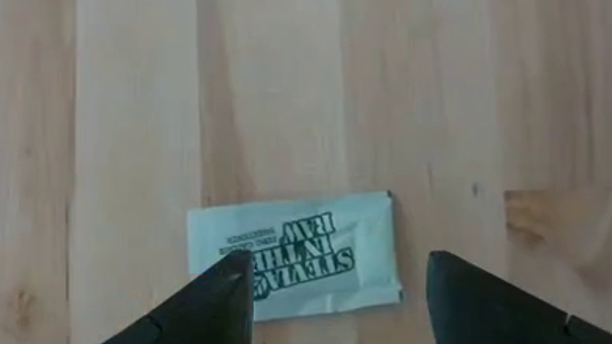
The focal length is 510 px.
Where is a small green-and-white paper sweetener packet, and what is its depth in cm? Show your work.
Position in the image: (316, 241)
Edges: (287, 202), (299, 314)
Span in the image = √((299 − 287)² + (314 − 202)²) = 113 px
True span ≈ 3.3 cm
Depth = focal length × true span ÷ span in the image = 510 × 3.3 ÷ 113 = 14.9 cm
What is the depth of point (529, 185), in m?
0.14
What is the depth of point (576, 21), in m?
0.14
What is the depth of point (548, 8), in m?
0.15
